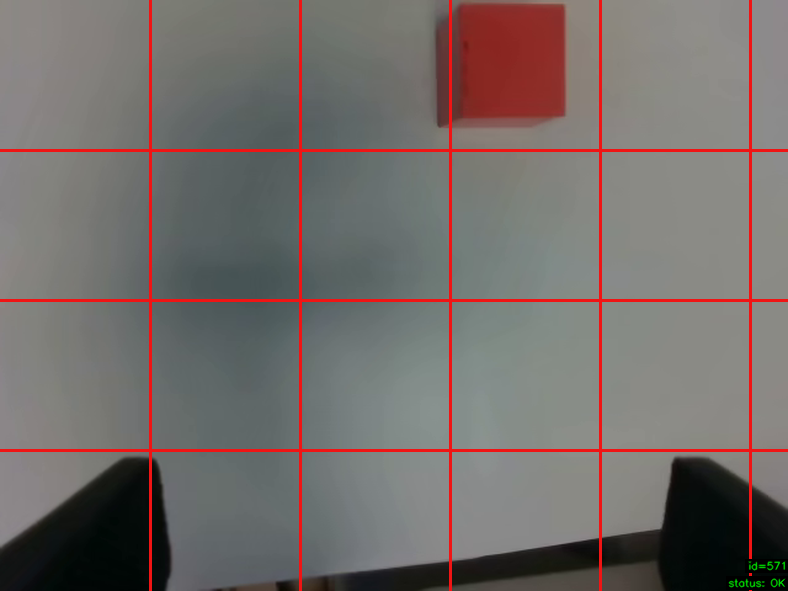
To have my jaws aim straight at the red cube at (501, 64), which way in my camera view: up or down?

Up.

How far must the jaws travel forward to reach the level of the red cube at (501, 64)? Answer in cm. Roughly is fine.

19 cm.

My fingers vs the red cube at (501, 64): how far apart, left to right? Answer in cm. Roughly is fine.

4 cm right.

